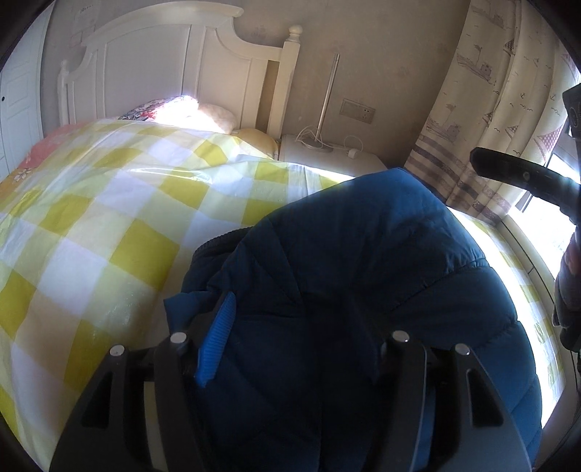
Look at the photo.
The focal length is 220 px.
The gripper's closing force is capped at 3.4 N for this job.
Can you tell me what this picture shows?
It shows a bedroom where dark navy fabric is bunched up in front of a black gripper, with a checked bedspread, a pale headboard and a patterned curtain behind it.

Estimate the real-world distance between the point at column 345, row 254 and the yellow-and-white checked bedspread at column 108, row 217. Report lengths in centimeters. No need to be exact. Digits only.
21

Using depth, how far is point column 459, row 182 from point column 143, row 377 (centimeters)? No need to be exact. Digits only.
95

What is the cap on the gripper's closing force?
The closing force is capped at 3.4 N.

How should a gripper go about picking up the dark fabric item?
Pinch a loose fold of the cloth gently and lift it slowly so it doesn't snag or drag.

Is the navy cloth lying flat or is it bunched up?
It is bunched up, with creases and raised folds.

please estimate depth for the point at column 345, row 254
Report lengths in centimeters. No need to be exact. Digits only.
13

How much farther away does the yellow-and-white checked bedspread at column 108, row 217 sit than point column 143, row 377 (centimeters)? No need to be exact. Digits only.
10

